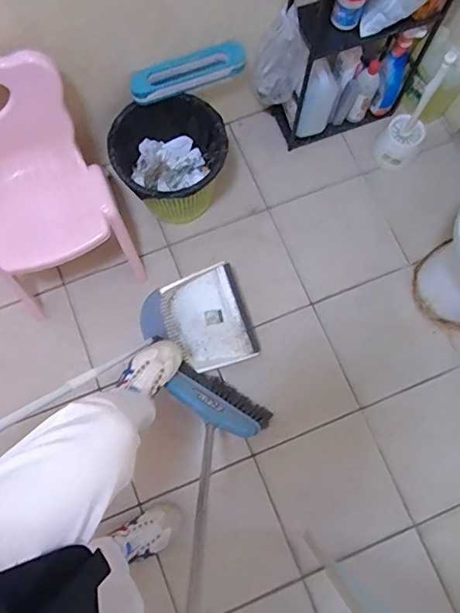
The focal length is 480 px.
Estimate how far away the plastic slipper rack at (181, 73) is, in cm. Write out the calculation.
Endpoints: (130, 91), (246, 53)
Real size: about 27.6 cm
Size in pixels = sqrt((246 - 130)^2 + (91 - 53)^2) = 122 px
Depth = focal length * real size / size in pixels = 480 * 27.6 / 122 = 108.6 cm
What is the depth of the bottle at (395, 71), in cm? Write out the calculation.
Endpoints: (416, 27), (374, 116)
Real size: about 25.7 cm
Size in pixels = sqrt((416 - 374)^2 + (116 - 27)^2) = 98 px
Depth = focal length * real size / size in pixels = 480 * 25.7 / 98 = 125.9 cm
